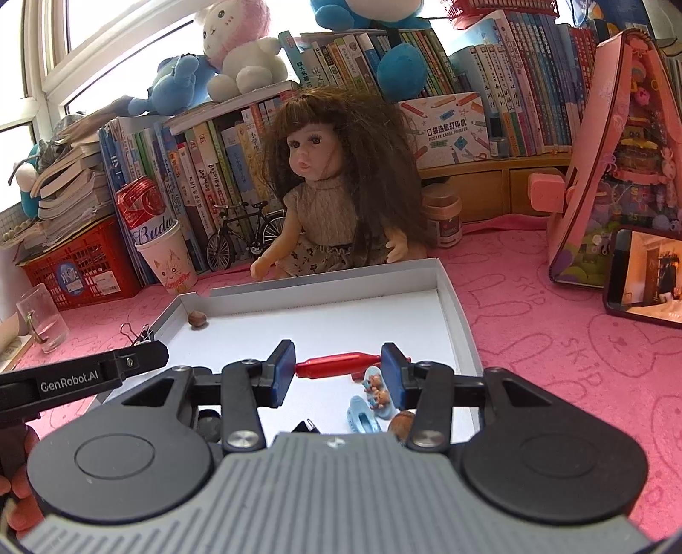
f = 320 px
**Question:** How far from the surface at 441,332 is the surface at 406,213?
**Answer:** 144 millimeters

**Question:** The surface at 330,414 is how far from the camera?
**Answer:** 206 millimeters

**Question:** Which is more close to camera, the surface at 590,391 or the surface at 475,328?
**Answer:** the surface at 590,391

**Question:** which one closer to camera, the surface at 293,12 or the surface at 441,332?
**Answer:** the surface at 441,332

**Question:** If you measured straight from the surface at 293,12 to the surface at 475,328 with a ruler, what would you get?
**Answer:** 577 millimeters

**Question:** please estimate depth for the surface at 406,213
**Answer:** 339 millimeters

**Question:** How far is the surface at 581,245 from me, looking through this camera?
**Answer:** 233 millimeters

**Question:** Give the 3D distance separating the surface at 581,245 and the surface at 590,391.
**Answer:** 142 millimeters

